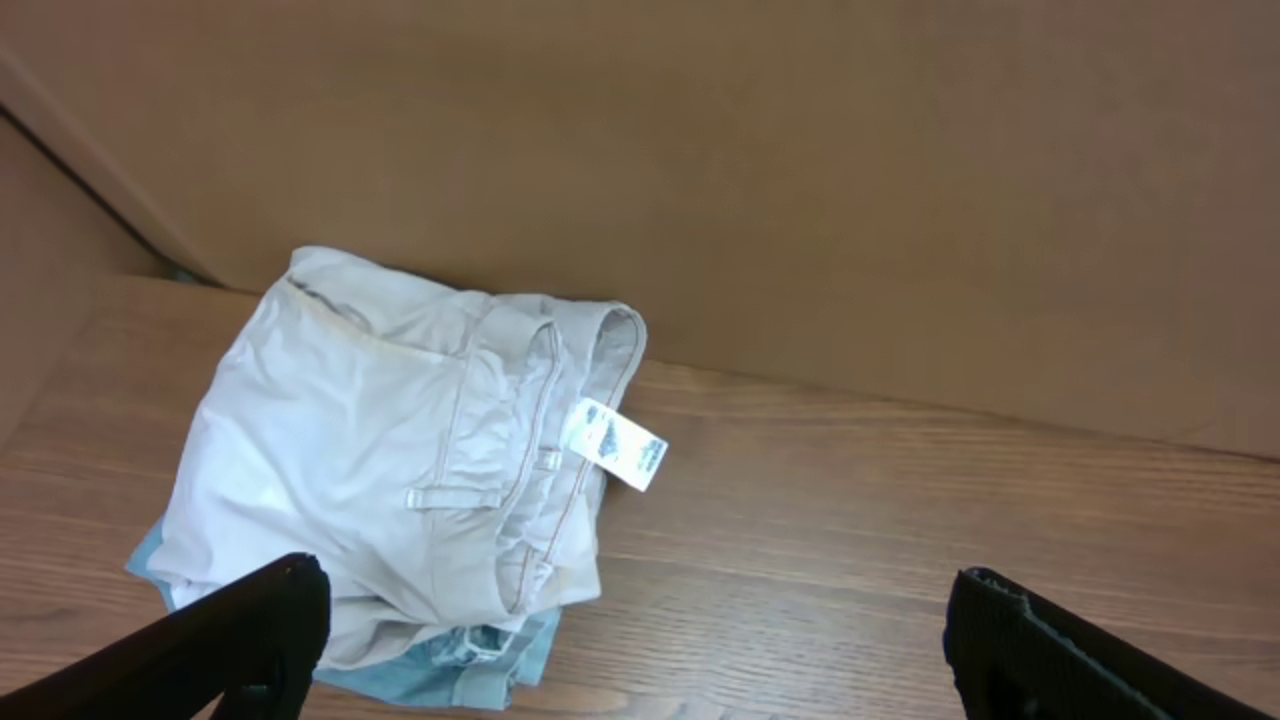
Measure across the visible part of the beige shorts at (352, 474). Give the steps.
Real size ~ 26.0 cm
Edge pixels: (186, 443), (597, 520)
Apparent size = sqrt((597 - 186)**2 + (520 - 443)**2) = 418 px
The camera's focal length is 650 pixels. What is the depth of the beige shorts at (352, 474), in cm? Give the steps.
Depth = focal length * real size / apparent size = 650 * 26.0 / 418 = 40.4 cm
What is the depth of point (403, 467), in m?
0.40
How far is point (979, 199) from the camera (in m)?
0.33
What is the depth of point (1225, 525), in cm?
53.6
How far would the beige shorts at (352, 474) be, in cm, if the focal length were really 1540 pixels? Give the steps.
Depth = focal length * real size / apparent size = 1540 * 26.0 / 418 = 95.8 cm
